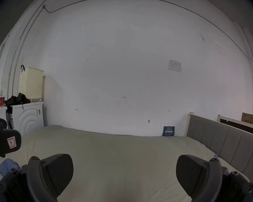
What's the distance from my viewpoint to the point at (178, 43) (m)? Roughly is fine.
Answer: 1.14
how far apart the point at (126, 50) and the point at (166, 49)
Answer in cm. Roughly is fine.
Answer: 59
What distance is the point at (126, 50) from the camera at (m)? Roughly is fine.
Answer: 1.14
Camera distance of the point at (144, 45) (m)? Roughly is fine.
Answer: 1.14
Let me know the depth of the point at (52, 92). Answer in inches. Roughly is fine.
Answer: 45
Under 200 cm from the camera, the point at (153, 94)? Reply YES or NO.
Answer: YES
